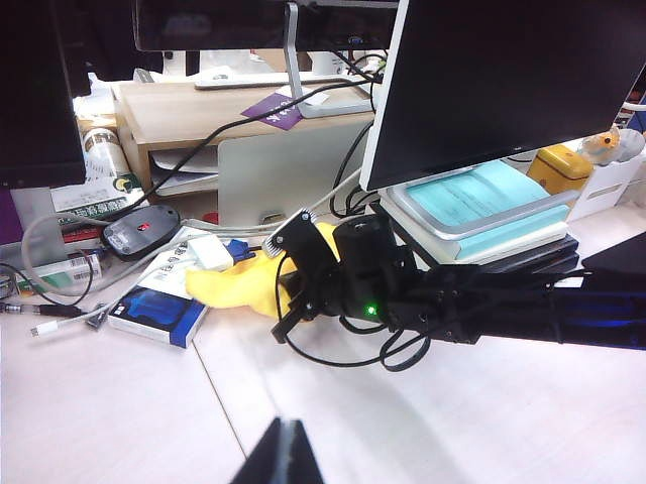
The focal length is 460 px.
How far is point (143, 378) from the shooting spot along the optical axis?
50.3 cm

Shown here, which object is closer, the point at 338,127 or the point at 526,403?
the point at 526,403

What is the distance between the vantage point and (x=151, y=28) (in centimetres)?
62.5

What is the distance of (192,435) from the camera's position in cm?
46.3

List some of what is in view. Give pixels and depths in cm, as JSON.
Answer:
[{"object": "table", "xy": [122, 413], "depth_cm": 46.9}, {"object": "rag", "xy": [243, 287], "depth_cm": 58.1}, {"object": "books", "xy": [474, 207], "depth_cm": 69.3}, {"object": "box", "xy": [152, 316], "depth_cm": 54.1}]

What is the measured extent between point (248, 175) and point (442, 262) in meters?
0.302

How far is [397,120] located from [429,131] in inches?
2.32

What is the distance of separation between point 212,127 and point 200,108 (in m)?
0.069

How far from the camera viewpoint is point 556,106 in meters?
0.644

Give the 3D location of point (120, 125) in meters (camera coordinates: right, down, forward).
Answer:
(-0.332, -0.185, 0.725)

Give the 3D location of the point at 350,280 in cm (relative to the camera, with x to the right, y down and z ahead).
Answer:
(2.0, 3.9, 47.7)

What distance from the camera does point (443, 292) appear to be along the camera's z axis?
424mm

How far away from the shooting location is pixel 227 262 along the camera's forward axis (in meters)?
0.611

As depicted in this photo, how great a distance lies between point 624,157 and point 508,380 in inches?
20.97

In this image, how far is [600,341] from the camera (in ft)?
1.136

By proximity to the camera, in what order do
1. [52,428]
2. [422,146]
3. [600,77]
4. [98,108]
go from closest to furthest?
1. [52,428]
2. [422,146]
3. [600,77]
4. [98,108]

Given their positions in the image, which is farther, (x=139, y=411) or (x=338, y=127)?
(x=338, y=127)

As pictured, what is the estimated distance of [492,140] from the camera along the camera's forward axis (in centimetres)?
60.7
